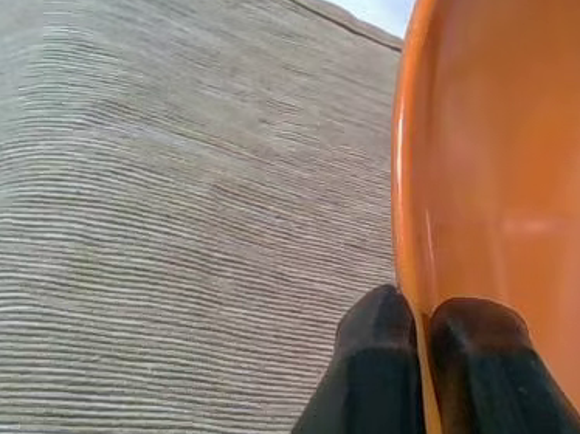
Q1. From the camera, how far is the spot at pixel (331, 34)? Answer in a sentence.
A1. Along the camera's viewing axis, the spot at pixel (331, 34) is 23.0 centimeters out.

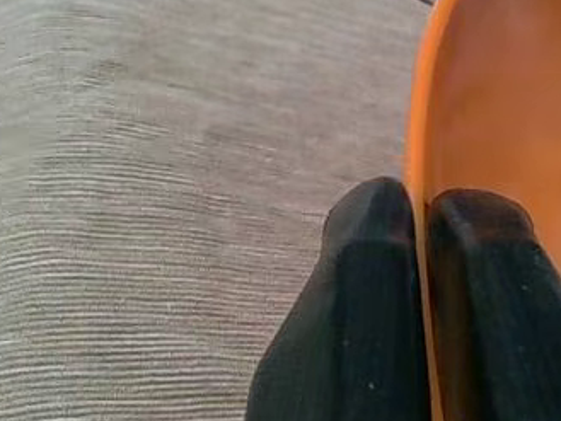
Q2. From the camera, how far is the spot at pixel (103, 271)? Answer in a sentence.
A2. Along the camera's viewing axis, the spot at pixel (103, 271) is 14.5 centimeters out.

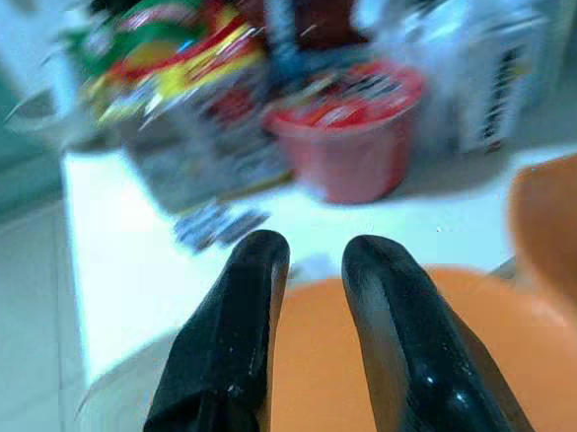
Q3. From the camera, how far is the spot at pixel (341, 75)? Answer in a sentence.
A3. Along the camera's viewing axis, the spot at pixel (341, 75) is 35.8 centimeters out.

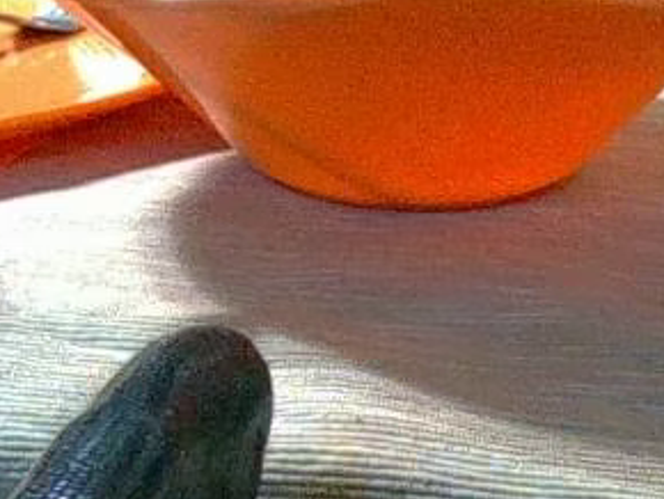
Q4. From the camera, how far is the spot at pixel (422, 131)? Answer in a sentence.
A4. Along the camera's viewing axis, the spot at pixel (422, 131) is 17.9 centimeters out.

